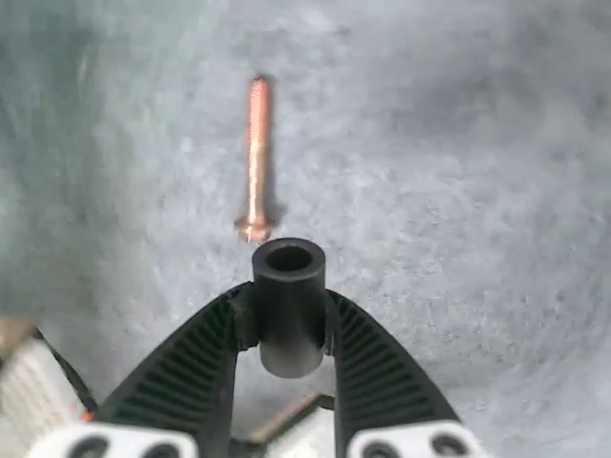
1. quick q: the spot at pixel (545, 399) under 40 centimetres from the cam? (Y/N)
Y
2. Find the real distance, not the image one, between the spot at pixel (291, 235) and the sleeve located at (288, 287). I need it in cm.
11.9
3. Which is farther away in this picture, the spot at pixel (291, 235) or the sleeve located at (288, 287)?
spot at pixel (291, 235)
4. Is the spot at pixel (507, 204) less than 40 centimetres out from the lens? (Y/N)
Y
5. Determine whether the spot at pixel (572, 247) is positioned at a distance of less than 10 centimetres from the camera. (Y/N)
N
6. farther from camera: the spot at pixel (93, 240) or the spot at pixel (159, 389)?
spot at pixel (93, 240)
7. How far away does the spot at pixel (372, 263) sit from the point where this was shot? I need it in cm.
23.5
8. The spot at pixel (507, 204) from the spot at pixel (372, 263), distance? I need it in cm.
7.4
